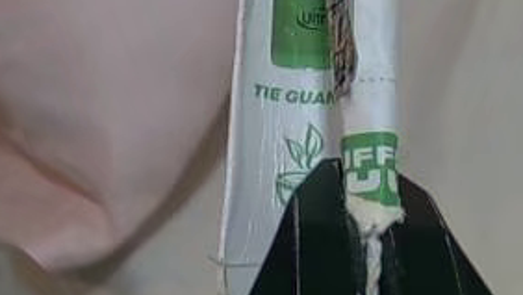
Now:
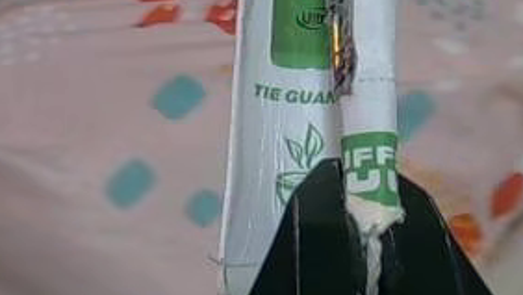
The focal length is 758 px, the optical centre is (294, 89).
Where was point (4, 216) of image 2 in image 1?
out of view
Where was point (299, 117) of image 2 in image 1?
moved
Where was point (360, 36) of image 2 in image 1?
moved
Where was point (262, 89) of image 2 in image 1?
moved
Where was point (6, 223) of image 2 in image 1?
out of view
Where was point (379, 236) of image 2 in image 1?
on the gripper
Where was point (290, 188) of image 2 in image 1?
moved
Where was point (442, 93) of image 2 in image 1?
out of view
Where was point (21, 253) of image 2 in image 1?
out of view
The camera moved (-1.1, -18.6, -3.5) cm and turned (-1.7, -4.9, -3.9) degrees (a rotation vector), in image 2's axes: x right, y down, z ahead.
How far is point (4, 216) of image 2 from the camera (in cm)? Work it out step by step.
Same point in image 1: out of view, so can't triangulate
Depth by eye: about 36.4 cm
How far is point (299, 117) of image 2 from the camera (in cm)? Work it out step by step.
Same point in image 1: it moved, so can't triangulate
Depth by eye: about 12.4 cm
